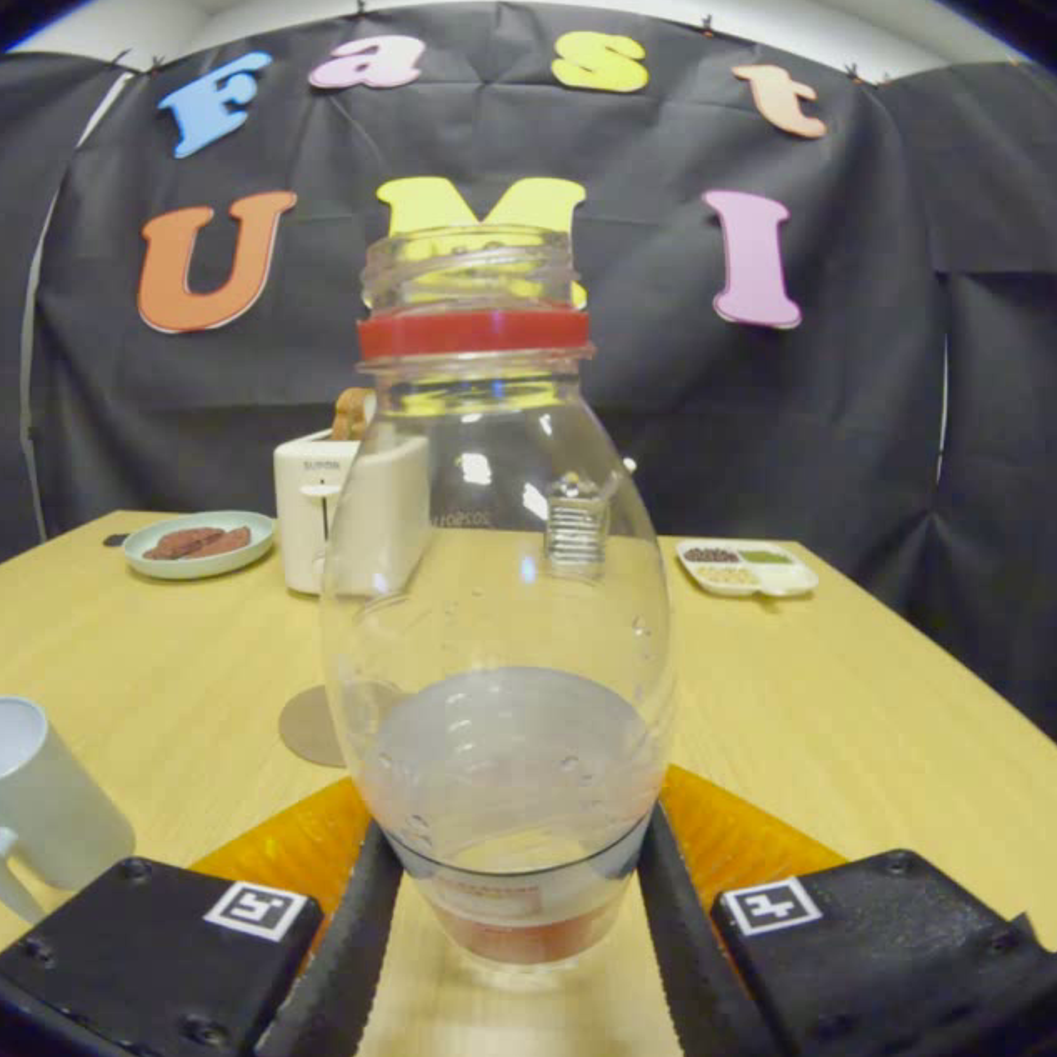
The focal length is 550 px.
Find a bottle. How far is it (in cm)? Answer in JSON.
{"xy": [494, 586], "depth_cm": 7.6}
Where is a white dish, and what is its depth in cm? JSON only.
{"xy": [169, 569], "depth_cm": 53.0}
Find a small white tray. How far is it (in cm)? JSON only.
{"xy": [754, 577], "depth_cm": 55.4}
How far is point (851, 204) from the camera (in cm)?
65.2
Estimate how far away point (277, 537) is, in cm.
66.3
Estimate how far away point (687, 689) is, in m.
0.380
